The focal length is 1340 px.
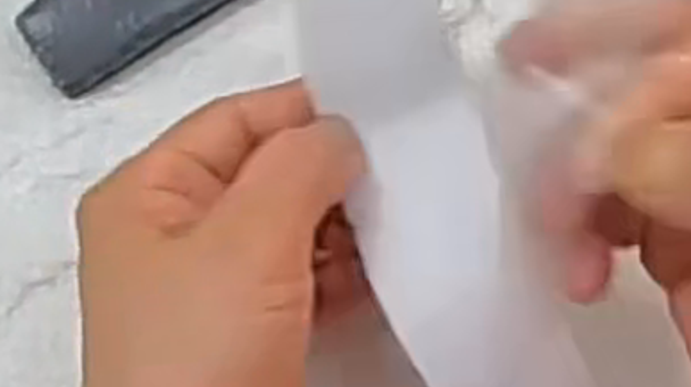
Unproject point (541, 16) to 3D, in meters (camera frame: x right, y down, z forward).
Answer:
(0.044, -0.040, 0.301)

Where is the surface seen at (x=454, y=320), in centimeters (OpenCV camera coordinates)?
(2.7, 3.1, 33.7)

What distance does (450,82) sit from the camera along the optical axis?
339 millimetres

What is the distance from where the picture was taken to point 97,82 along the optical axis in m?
0.418

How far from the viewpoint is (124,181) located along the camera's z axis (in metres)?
0.338

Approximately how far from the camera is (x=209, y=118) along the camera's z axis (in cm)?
34.8

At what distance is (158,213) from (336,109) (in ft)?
0.178

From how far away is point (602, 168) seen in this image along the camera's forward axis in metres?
0.287

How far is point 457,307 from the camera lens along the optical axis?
338mm

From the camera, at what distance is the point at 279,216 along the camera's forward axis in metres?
0.312

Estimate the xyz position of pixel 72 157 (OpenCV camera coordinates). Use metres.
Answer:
(-0.085, -0.011, 0.416)

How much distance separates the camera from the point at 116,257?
0.323m

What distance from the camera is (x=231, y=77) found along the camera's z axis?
42.1 centimetres
